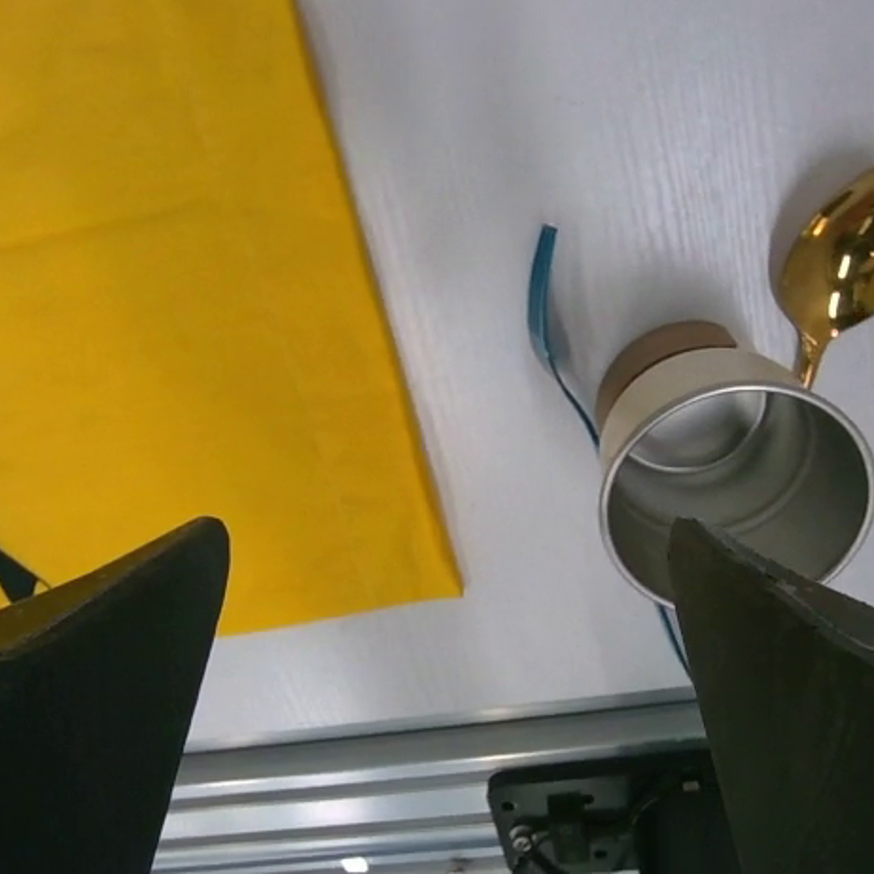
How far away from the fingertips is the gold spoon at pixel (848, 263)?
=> 17.6 cm
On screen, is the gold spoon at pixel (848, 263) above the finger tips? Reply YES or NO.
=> YES
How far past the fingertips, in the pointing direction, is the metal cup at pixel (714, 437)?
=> 10.3 cm
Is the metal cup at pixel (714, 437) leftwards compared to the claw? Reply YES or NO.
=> NO
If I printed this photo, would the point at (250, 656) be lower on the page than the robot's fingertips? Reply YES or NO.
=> YES
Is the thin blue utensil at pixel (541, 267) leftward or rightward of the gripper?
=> right
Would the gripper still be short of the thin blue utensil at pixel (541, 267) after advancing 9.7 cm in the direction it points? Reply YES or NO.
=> YES
